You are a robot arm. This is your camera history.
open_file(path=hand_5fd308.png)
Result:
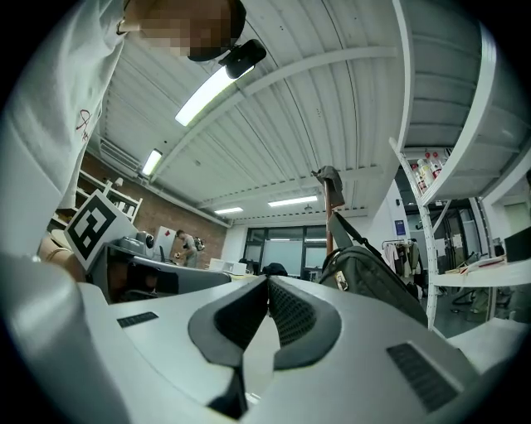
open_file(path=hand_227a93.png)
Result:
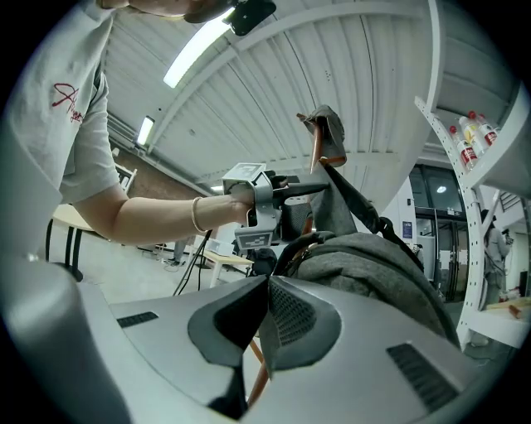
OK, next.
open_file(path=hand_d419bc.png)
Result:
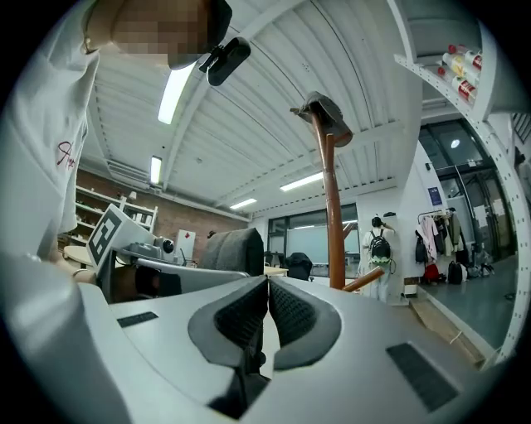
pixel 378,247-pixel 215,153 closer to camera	pixel 378,247
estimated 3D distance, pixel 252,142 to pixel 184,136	1.3 m
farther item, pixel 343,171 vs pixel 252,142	pixel 343,171
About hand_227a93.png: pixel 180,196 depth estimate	4.0 m
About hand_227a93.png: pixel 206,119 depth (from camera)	1.8 m
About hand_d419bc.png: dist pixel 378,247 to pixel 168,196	5.5 m
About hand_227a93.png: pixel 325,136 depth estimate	0.4 m
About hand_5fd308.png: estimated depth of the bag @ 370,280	0.3 m
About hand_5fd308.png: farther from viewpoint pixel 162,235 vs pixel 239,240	pixel 239,240
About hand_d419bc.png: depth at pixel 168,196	3.5 m
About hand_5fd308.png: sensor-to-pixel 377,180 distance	2.1 m
